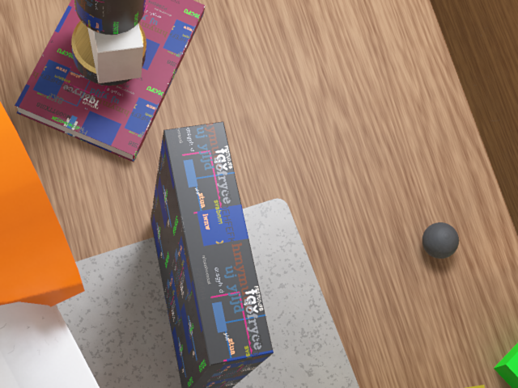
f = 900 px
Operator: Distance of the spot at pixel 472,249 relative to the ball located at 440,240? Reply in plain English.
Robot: 6.8 cm or so.
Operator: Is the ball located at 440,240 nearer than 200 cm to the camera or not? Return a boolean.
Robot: True
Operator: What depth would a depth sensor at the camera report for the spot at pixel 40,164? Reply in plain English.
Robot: 103.7 cm, roughly.
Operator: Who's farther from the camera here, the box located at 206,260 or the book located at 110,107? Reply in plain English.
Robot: The book.
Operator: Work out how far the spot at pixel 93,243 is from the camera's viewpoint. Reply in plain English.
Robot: The spot at pixel 93,243 sits about 101.8 cm away.
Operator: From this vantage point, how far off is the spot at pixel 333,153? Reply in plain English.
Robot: The camera is 109.7 cm from the spot at pixel 333,153.
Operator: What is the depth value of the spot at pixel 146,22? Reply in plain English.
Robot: Estimated at 108.8 cm.
